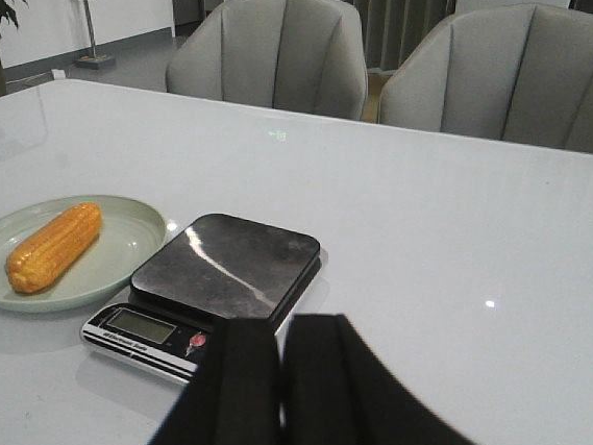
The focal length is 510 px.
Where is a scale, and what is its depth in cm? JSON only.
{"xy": [228, 268], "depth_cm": 45.7}
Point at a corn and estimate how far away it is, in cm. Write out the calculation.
Location: (48, 252)
Edges: (39, 230), (72, 263)
Size in the image = √((72 - 39)² + (263 - 230)²) = 47 px
Actual size ≈ 4.4 cm
Depth = focal length × actual size / size in the image = 510 × 4.4 / 47 = 47.7 cm
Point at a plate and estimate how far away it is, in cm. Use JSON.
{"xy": [131, 235], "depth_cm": 56.1}
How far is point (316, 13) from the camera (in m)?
1.18
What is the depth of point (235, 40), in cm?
125.0
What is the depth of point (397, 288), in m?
0.50
